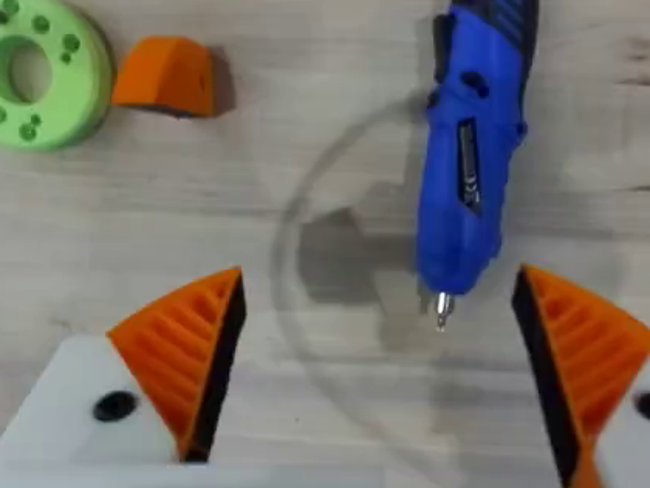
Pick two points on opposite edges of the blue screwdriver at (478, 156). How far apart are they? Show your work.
True size ≈ 4.3 cm
Endpoints: (427, 152), (509, 159)
Size in the image = √((509 - 427)² + (159 - 152)²) = 82 px
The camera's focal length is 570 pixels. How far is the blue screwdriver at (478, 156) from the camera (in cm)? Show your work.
Depth = focal length · true size / size in the image = 570 · 4.3 / 82 = 29.9 cm
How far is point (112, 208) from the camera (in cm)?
34.9
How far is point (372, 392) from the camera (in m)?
0.364
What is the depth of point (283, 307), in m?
0.356
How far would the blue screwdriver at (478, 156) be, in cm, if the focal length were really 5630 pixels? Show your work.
Depth = focal length · true size / size in the image = 5630 · 4.3 / 82 = 295.2 cm
